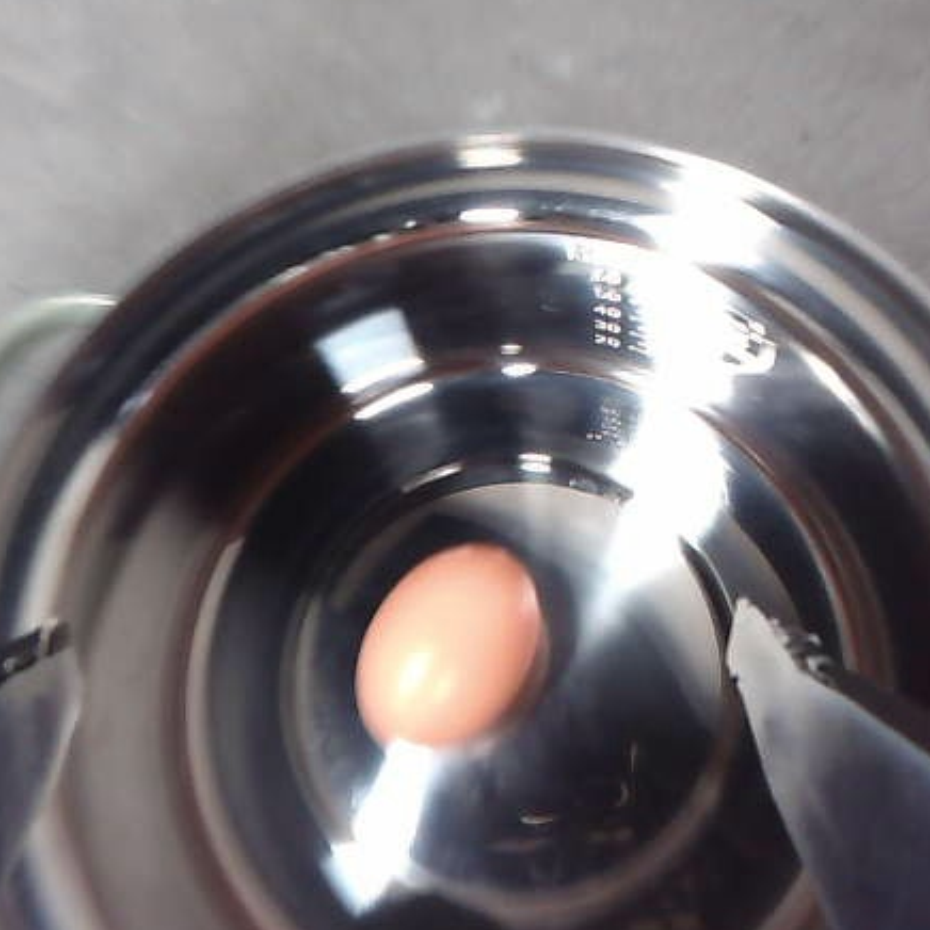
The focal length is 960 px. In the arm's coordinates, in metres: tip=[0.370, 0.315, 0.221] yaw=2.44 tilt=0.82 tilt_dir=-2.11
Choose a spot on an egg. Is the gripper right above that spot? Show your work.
Egg: at (453, 645)
Where the gripper would land: (501, 785)
Gap right in the picture ≈ -0.007 m
Gap up in the picture ≈ 0.029 m
Picture right, in the arm's axes = (cos(yaw), sin(yaw)) = (cos(2.44), sin(2.44)) = (-0.764, 0.645)
Picture up, in the arm's axes = (-sin(yaw), cos(yaw)) = (-0.645, -0.764)
Move = gap right * picture right + gap up * picture up = -0.007 * (-0.764, 0.645) + 0.029 * (-0.645, -0.764) = (-0.013, -0.027) m
Target = tip + move = (0.370, 0.315) + (-0.013, -0.027) = (0.357, 0.288) m
Length of the move = sqrt((-0.013)^2 + (-0.027)^2) = 0.030 m
Lined up (within 0.02 m)? 0.030 >= 0.02, so no
